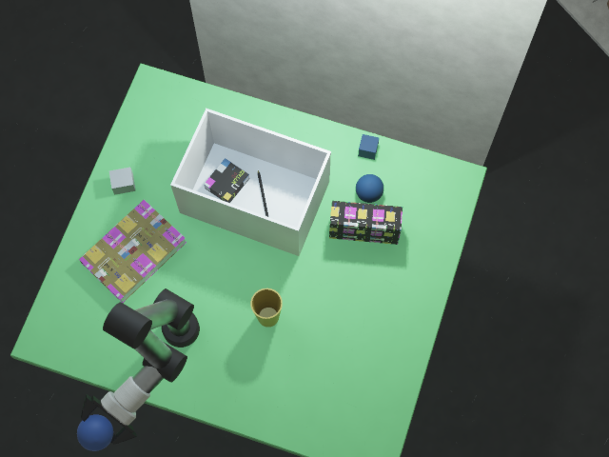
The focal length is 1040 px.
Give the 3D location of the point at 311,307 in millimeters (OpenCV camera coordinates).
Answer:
(16, 178, 2343)

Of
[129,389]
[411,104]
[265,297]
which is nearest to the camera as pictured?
[129,389]

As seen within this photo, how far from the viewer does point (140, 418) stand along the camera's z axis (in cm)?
300.8

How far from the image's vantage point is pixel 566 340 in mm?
3083

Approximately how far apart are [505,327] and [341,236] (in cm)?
92.8

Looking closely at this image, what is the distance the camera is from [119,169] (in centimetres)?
242.1

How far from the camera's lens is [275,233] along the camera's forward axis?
7.549 feet

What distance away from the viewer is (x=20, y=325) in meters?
3.11

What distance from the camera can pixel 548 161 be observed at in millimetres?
3287

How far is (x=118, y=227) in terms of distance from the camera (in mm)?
2381

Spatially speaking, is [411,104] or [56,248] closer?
[411,104]

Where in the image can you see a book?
(132, 250)

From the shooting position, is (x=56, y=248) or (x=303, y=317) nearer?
(x=303, y=317)

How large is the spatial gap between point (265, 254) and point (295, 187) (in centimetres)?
18.1

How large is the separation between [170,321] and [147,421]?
97.9 centimetres

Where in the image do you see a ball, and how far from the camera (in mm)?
[369,188], 2375 mm

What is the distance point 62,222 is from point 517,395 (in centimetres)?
147.9

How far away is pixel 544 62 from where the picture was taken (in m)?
3.41

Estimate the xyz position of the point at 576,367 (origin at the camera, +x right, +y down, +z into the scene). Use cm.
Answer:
(80.1, 41.1, 305.4)
